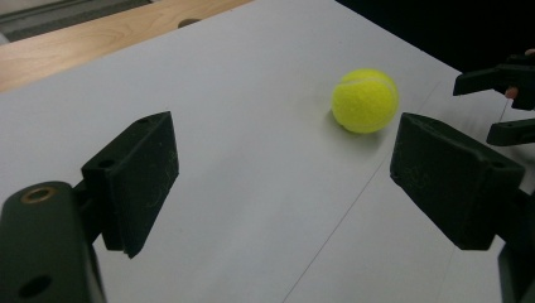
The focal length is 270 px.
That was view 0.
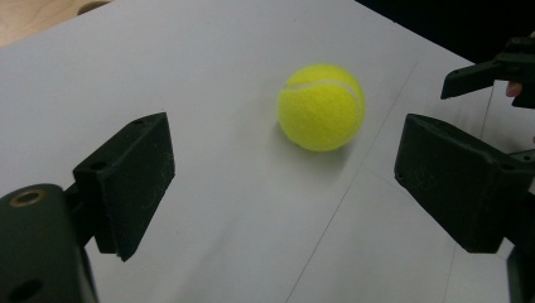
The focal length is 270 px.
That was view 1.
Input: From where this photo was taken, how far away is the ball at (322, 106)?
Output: The z-distance from the camera to the ball at (322, 106) is 185 mm.
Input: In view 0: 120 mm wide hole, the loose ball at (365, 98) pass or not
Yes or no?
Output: yes
